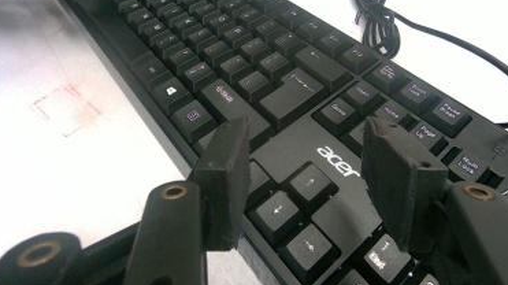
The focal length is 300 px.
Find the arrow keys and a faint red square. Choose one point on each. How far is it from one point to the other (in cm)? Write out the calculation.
Arrow keys: at (292, 210), depth ≈ 12.3 cm
Faint red square: at (65, 108), depth ≈ 18.5 cm
Offset in the image plane ≈ 14.7 cm
Depth offset = 18.5 - 12.3 = 6.2 cm
Distance = √(offset in the image plane² + depth offset²) = √(14.7² + 6.2²) = 16.0 cm
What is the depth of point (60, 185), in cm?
15.3
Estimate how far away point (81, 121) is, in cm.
17.9
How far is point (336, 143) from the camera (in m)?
0.145
